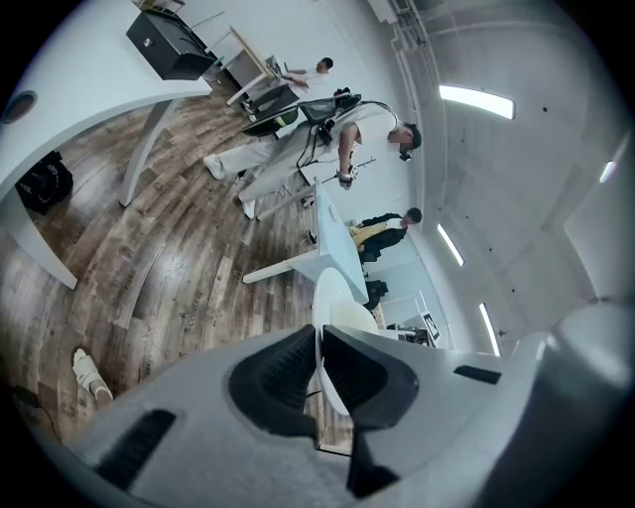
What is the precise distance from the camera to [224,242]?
106.7 cm

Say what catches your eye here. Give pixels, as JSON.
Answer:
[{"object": "plate", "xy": [335, 297]}]

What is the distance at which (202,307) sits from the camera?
763 mm

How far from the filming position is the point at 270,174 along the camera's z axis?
1.101 meters

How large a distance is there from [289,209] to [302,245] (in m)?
0.602

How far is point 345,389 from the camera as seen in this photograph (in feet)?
0.265

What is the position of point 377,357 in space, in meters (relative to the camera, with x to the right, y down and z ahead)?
(0.029, 0.052, 0.062)

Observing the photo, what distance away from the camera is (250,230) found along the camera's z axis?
4.527 ft

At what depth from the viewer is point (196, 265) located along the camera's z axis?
2.664 feet

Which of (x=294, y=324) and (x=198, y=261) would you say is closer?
(x=198, y=261)

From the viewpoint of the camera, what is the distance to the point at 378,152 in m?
2.375

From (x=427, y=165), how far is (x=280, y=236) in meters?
3.101

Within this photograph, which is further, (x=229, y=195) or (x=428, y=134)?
(x=428, y=134)

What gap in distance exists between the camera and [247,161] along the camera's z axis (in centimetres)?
105.7

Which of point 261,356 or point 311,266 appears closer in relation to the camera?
point 261,356

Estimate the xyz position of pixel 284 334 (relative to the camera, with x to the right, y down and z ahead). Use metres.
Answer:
(-0.023, 0.055, 0.091)

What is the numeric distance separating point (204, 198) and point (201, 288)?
69.1 centimetres

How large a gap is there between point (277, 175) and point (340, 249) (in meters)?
0.776
